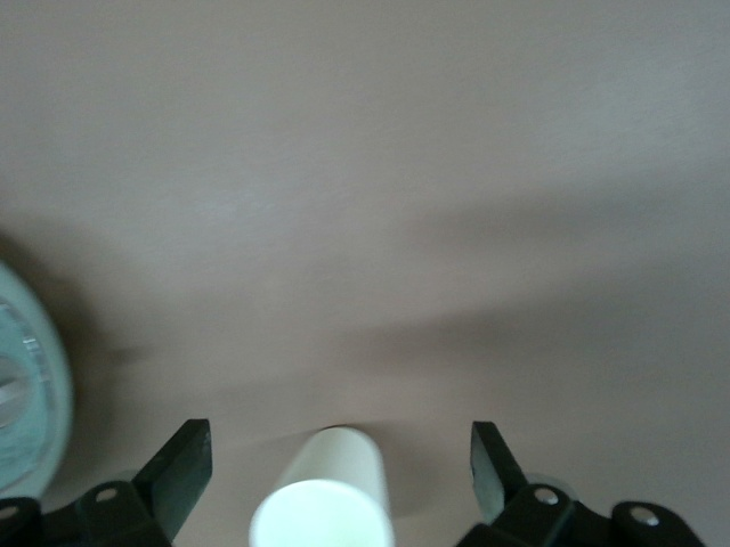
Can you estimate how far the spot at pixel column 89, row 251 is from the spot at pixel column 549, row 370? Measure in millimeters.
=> about 336 millimeters
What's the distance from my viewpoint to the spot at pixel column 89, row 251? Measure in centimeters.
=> about 31.6 centimeters
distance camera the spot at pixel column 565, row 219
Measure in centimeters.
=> about 28.8 centimeters
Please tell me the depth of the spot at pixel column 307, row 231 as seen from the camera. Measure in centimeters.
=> about 30.2 centimeters
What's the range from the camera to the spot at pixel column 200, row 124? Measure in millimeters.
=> about 297 millimeters
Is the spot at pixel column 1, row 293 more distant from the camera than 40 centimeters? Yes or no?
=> no
